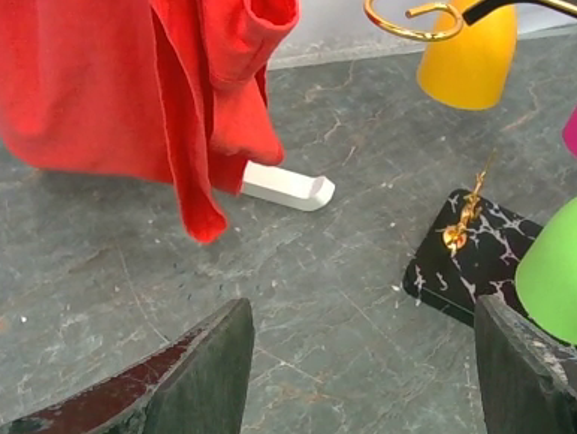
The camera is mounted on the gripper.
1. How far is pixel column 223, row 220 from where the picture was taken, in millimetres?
It's about 457 millimetres away.
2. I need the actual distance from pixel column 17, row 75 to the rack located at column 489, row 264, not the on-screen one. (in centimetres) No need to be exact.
I get 42 centimetres.
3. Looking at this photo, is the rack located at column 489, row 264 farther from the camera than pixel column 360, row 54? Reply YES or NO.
NO
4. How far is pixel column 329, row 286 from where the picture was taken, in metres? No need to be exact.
Approximately 0.53 metres.
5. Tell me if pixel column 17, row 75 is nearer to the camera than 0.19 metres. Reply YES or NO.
NO
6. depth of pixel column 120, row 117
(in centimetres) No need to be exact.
It's about 44 centimetres away.
